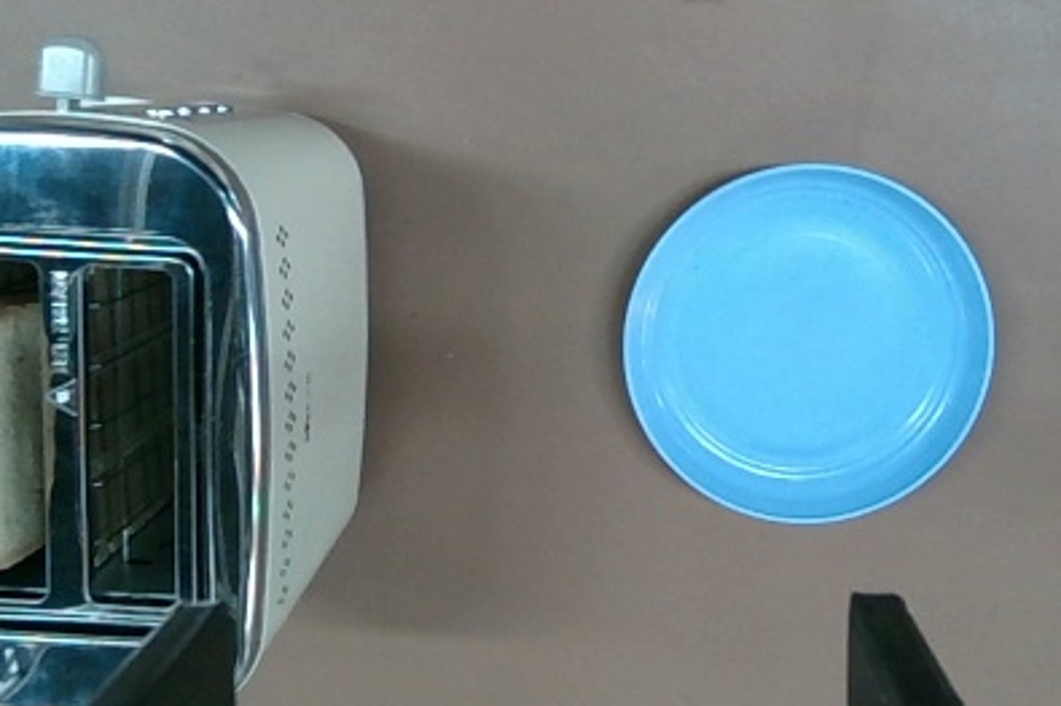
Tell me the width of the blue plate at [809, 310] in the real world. 0.199 m
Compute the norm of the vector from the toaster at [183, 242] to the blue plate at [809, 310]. 0.327 m
